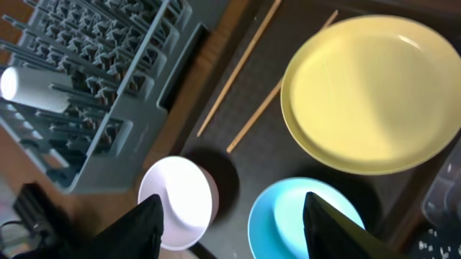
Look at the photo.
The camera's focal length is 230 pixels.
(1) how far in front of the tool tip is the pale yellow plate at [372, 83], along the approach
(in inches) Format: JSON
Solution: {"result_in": 8.0}
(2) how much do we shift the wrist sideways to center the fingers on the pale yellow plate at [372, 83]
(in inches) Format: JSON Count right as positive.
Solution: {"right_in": 6.7}
